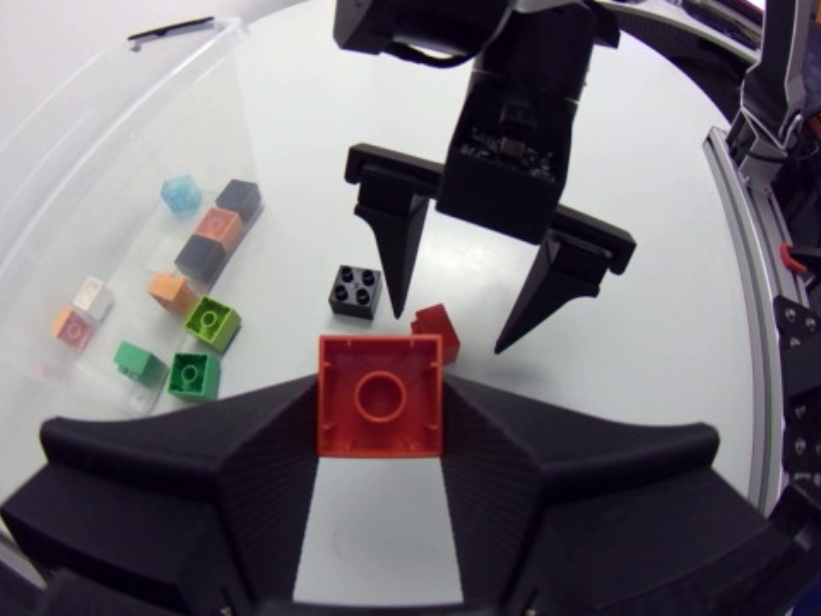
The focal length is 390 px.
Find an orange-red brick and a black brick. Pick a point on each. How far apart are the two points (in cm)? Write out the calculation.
Orange-red brick: at (382, 397), depth ≈ 9.9 cm
Black brick: at (353, 293), depth ≈ 27.6 cm
Gap in the image plane ≈ 2.9 cm
Depth gap = 27.6 − 9.9 = 17.7 cm
Straight-line distance = √(gap in the image plane² + depth gap²) = √(2.9² + 17.7²) = 17.9 cm
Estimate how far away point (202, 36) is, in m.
0.233
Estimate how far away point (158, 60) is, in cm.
25.8
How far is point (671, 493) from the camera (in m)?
0.032
